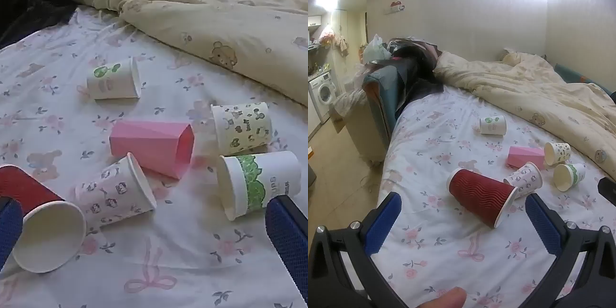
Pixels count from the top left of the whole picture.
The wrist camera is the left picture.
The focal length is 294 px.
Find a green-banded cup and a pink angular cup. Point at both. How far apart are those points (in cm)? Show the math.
Green-banded cup: pixel (257, 181), depth ≈ 26.5 cm
Pink angular cup: pixel (151, 145), depth ≈ 33.8 cm
Difference across the image ≈ 10.5 cm
Depth difference = 33.8 - 26.5 = 7.3 cm
Distance = √(difference across the image² + depth difference²) = √(10.5² + 7.3²) = 12.8 cm
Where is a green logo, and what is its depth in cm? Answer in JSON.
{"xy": [101, 72], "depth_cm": 46.9}
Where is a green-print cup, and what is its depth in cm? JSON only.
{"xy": [242, 126], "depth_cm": 32.9}
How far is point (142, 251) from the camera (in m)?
0.279
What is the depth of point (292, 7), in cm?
58.5
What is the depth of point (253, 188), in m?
0.264
